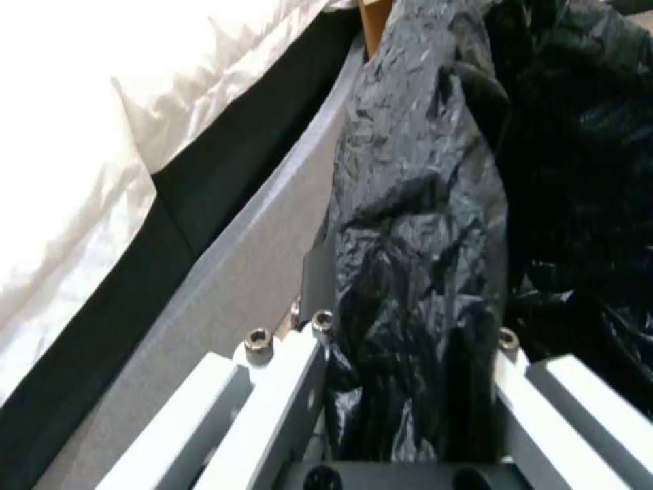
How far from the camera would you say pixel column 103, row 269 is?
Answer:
about 36.0 centimeters
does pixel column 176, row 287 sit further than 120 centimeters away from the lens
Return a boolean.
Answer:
false
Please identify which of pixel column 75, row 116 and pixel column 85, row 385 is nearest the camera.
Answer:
pixel column 75, row 116
